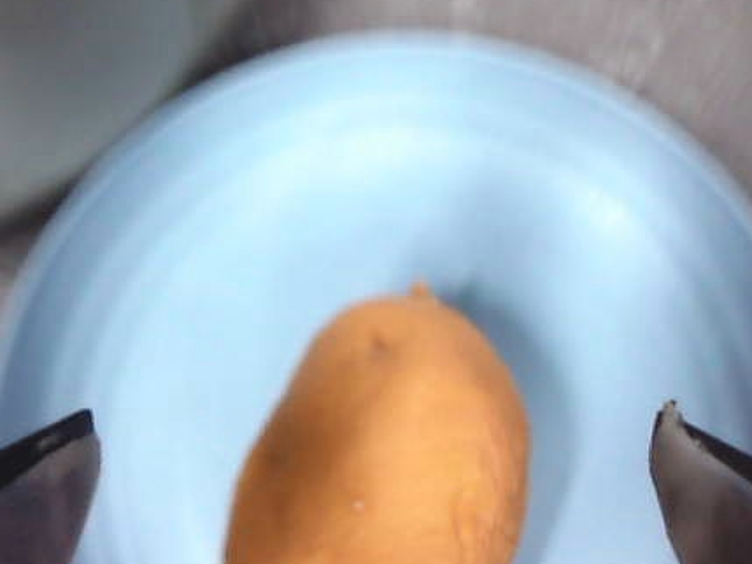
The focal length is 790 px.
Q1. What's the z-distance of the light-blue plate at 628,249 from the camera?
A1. 20.7 centimetres, roughly.

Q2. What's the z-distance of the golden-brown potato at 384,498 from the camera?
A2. 14.7 centimetres, roughly.

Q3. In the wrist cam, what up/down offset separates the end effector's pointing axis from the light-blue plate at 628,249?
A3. Jog 0.5 centimetres up.

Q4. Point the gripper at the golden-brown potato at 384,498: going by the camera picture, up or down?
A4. Should be down.

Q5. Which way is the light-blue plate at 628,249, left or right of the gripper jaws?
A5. Right!

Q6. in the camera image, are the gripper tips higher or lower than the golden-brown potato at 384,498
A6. The gripper tips are higher in the camera image.

